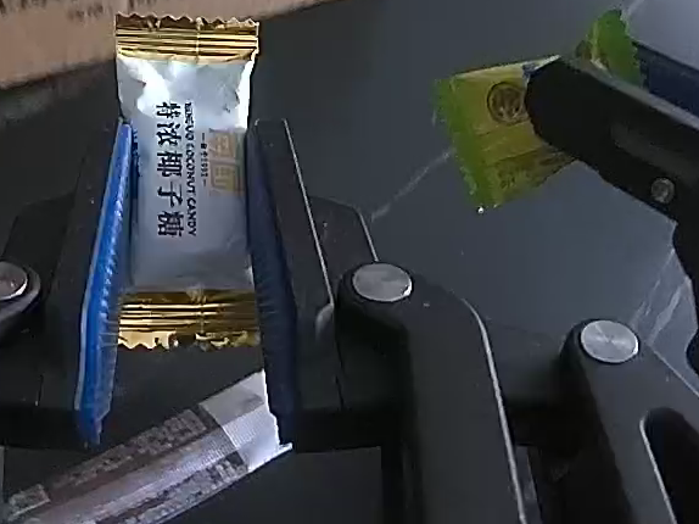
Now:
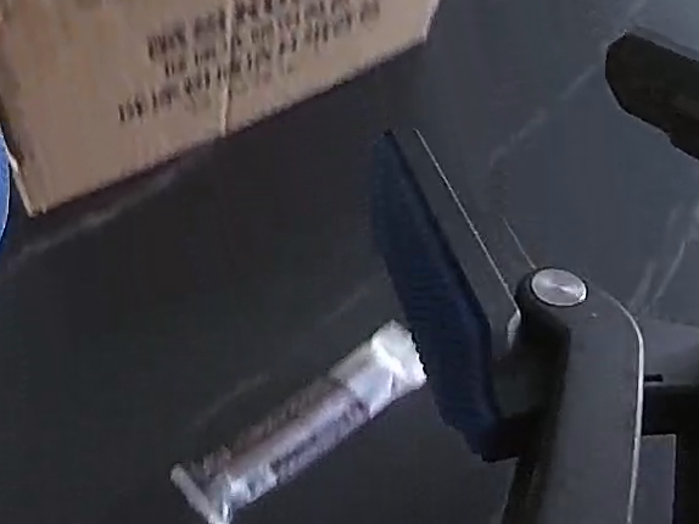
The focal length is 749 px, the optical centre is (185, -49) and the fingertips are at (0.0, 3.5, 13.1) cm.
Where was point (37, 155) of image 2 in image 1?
out of view
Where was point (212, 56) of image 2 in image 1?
out of view
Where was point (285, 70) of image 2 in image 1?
out of view
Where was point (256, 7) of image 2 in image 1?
out of view
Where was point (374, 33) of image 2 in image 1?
out of view
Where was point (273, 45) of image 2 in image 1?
out of view
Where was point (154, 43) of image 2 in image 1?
out of view
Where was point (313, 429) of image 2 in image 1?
[166, 481]
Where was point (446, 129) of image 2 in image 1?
[406, 98]
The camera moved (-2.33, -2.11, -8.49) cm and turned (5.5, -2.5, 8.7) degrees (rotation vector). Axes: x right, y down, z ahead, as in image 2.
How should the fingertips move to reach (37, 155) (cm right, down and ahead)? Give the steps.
Same point in image 1: out of view, so can't triangulate
Depth by eye ≈ 29.7 cm
Right of the camera ≈ -6.1 cm
Down from the camera ≈ 8.4 cm
Offset = (right, down, depth) − fingertips = (-6.1, 8.4, 29.7) − (0.0, 3.5, 13.1) = (-6.1, 4.9, 16.6) cm
If I closed now, would that point be between the fingertips? no
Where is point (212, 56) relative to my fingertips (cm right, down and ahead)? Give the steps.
Same point in image 1: out of view, so can't triangulate
Depth by eye ≈ 31.0 cm
Right of the camera = (x − centre x) × depth ÷ focal length = (212 − 185) × 31.0 ÷ 749 = 1.1 cm
Down from the camera = (y − centre y) × depth ÷ focal length = (56 − (-49)) × 31.0 ÷ 749 = 4.3 cm
Offset = (right, down, depth) − fingertips = (1.1, 4.3, 31.0) − (0.0, 3.5, 13.1) = (1.1, 0.8, 17.9) cm
If I closed now, would that point be between the fingertips? no
